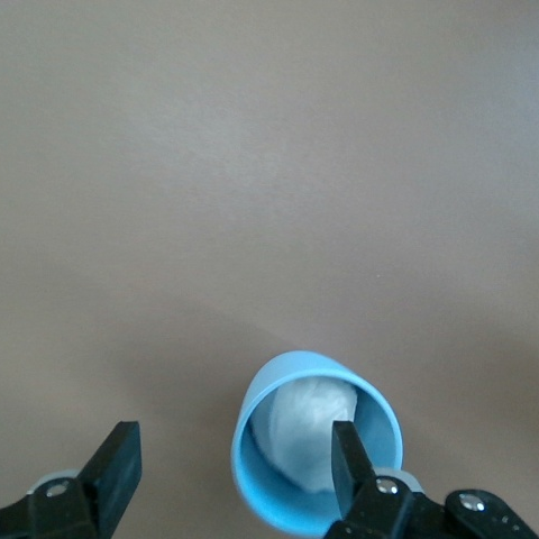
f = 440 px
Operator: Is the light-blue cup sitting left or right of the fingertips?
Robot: right
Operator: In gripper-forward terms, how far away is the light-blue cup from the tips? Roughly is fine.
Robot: 4cm
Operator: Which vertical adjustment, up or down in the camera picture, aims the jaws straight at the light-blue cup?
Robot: down
